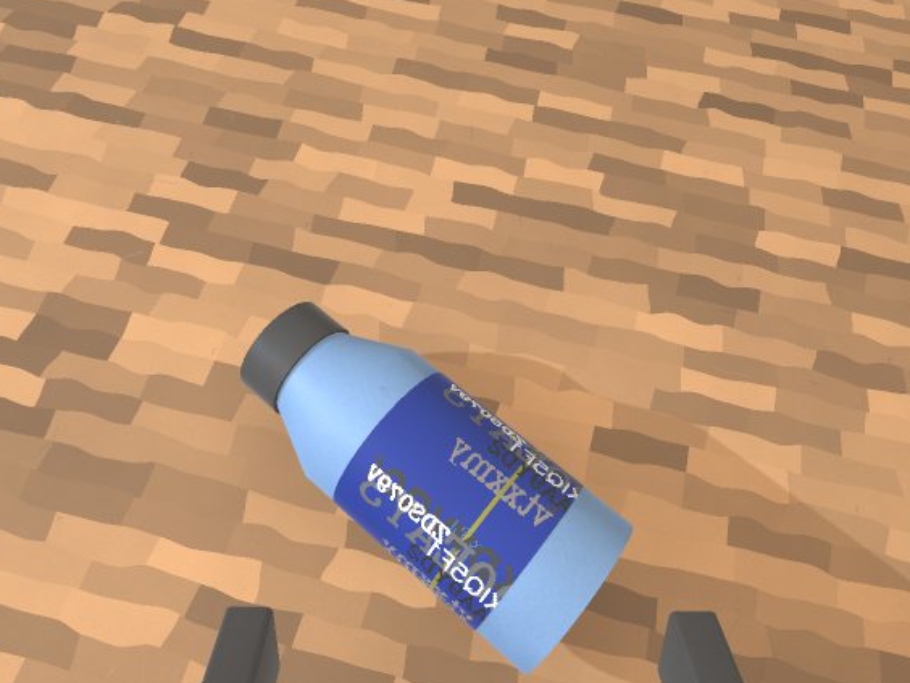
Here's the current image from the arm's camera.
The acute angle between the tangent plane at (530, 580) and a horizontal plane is 24 deg.
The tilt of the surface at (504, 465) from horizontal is 20 deg.
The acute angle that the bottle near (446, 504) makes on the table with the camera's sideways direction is 39 deg.
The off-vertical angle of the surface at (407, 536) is 33 deg.
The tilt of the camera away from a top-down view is 26 deg.
